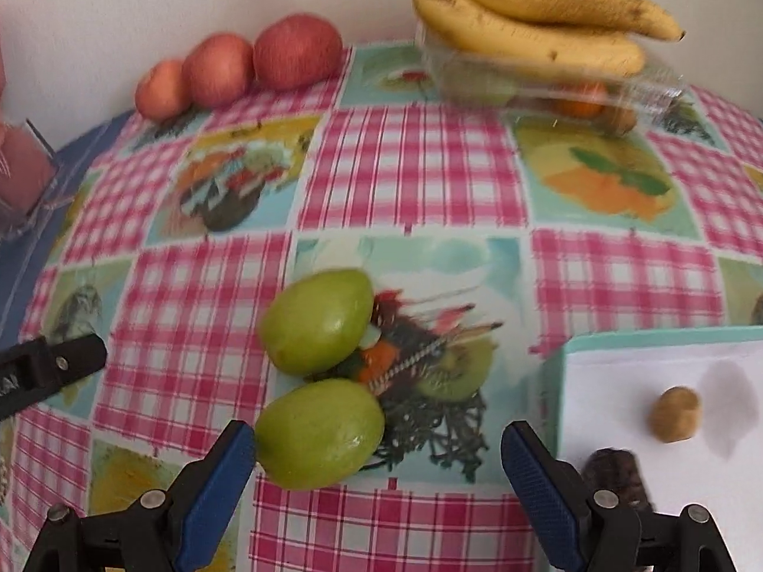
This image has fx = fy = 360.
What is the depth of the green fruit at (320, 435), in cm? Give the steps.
Actual size ≈ 3.6 cm
Opposite edges: (296, 388), (342, 479)
Size in the image = √((342 − 296)² + (479 − 388)²) = 102 px
Depth = focal length × actual size ÷ size in the image = 360 × 3.6 ÷ 102 = 12.7 cm
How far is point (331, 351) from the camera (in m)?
0.138
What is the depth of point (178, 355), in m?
0.176
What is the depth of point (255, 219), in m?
0.197
